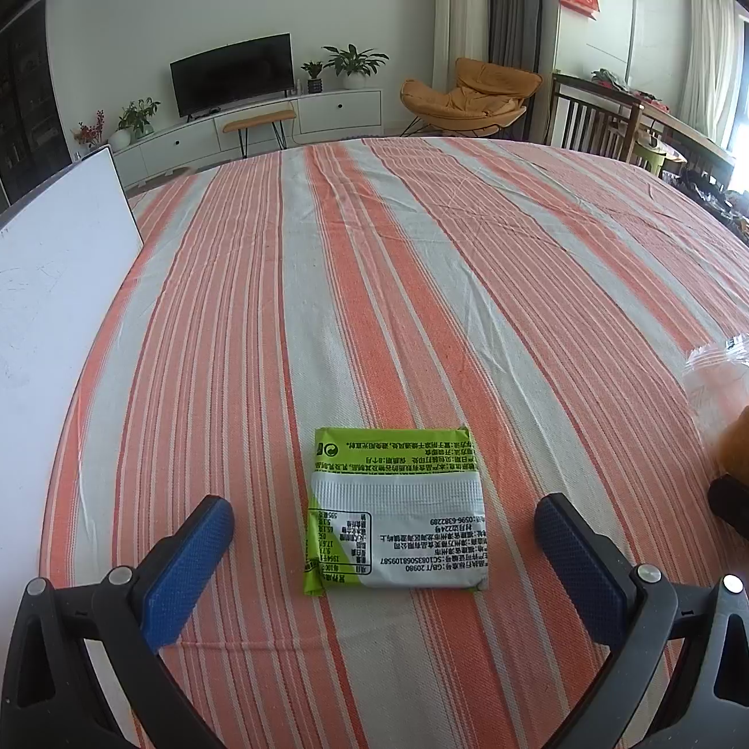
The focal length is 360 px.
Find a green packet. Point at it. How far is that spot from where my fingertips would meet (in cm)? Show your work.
Where the fingertips would meet: pixel (380, 488), depth ≈ 13.1 cm
Green packet: pixel (397, 510), depth ≈ 10.3 cm
Forward = object depth − fingertip depth = 10.3 − 13.1 = -2.8 cm
Right of the fingertips ≈ 0.5 cm
Down from the fingertips ≈ -0.1 cm
Straight-line distance = √(forward² + right² + down²) = √((-2.8)² + 0.5² + (-0.1)²) = 2.8 cm
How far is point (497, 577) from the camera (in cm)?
9.7
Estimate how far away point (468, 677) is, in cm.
7.8
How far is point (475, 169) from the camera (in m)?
0.303
